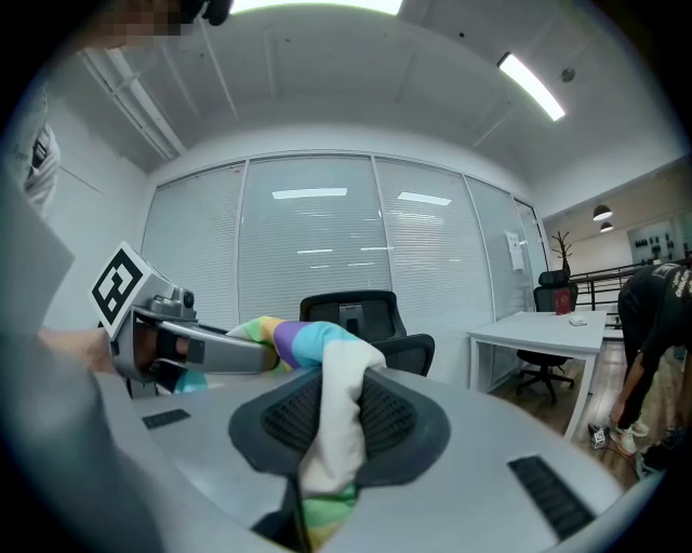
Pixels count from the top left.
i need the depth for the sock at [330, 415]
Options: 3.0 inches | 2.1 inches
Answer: 3.0 inches
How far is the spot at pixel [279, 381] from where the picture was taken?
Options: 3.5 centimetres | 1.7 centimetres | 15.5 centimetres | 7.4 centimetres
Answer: 7.4 centimetres
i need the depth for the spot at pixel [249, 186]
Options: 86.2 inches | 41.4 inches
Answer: 41.4 inches
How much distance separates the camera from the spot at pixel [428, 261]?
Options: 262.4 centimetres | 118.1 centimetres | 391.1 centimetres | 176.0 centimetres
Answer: 118.1 centimetres
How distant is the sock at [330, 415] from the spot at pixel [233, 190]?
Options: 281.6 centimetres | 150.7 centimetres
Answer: 150.7 centimetres
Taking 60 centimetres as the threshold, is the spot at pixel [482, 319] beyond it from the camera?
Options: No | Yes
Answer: Yes
